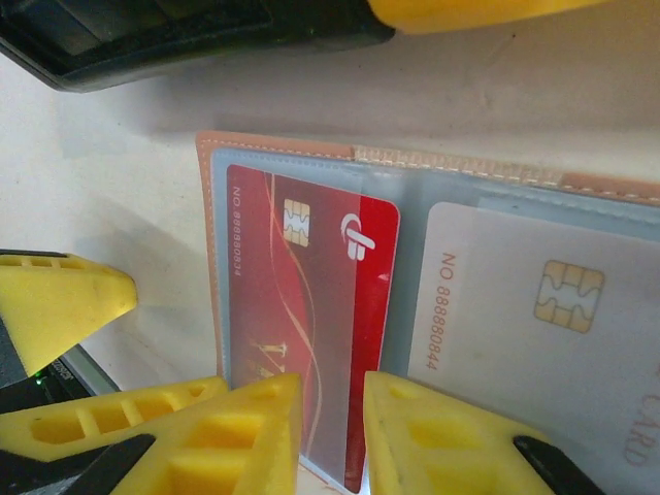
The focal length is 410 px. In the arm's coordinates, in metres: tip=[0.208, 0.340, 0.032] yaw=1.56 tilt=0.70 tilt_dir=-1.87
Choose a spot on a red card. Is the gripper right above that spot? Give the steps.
Red card: at (309, 289)
Where the gripper would land: (358, 373)
Offset right in the picture ≈ -0.016 m
Offset up in the picture ≈ 0.019 m
Picture right, in the arm's axes = (cos(yaw), sin(yaw)) = (cos(1.56), sin(1.56)) = (0.011, 1.000)
Picture up, in the arm's axes = (-sin(yaw), cos(yaw)) = (-1.000, 0.011)
Move = offset right × picture right + offset up × picture up = -0.016 × (0.011, 1.000) + 0.019 × (-1.000, 0.011) = (-0.019, -0.016) m
New position = tip + move = (0.208, 0.340) + (-0.019, -0.016) = (0.189, 0.324) m
Length of the move = √((-0.019)² + (-0.016)²) = 0.025 m
Lined up (within 0.02 m)? 0.025 ≥ 0.02, so no
